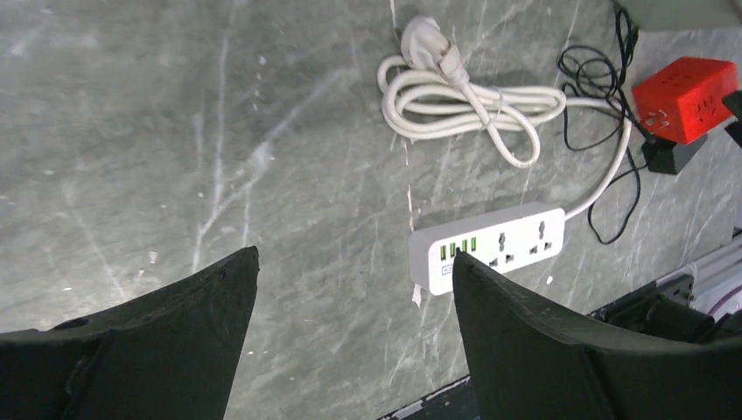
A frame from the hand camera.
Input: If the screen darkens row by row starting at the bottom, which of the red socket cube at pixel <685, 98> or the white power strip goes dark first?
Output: the white power strip
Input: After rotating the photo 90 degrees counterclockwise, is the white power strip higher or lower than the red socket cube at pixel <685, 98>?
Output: lower
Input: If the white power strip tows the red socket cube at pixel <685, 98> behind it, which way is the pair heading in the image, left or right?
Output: left
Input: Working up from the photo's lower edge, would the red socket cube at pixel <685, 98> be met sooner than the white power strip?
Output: no
